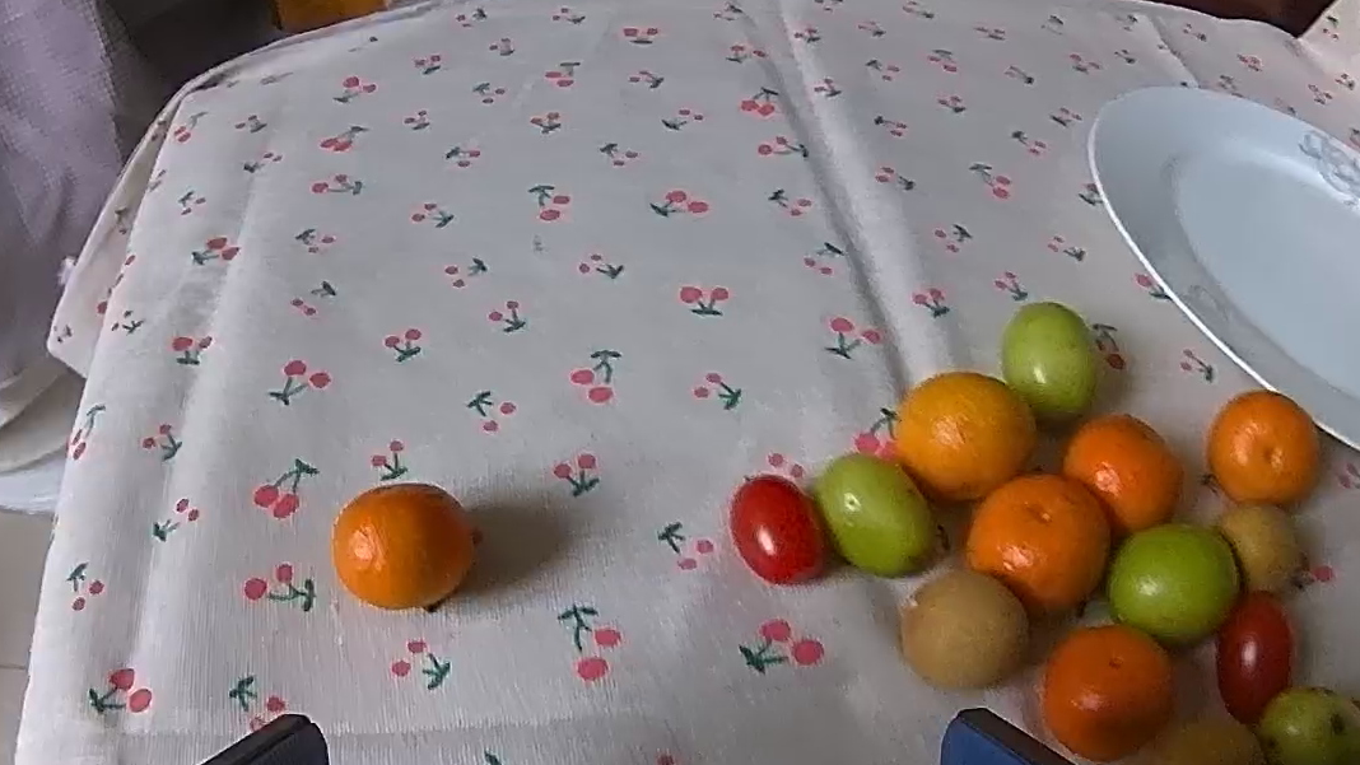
the way the lone orange at column 404, row 546 has to move sideways to be horizontally centred in the shot: right.
The translation of the white plate at column 1210, row 327 that puts it where the lone orange at column 404, row 546 is, in camera coordinates, is 22.0 centimetres to the left, 6.1 centimetres down and 4.7 centimetres back.
